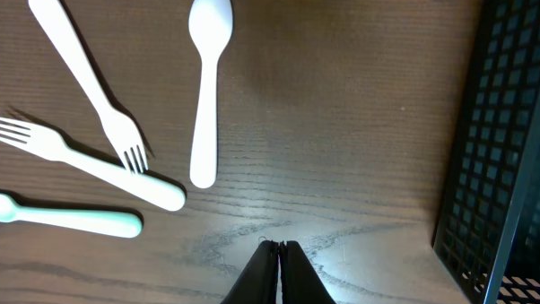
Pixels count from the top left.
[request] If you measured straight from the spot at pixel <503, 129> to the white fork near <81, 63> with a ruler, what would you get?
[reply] Looks like 308 mm.
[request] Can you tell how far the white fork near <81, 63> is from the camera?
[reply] Estimated at 231 mm.
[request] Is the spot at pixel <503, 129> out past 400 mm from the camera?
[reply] no
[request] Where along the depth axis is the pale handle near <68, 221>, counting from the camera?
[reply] About 254 mm.
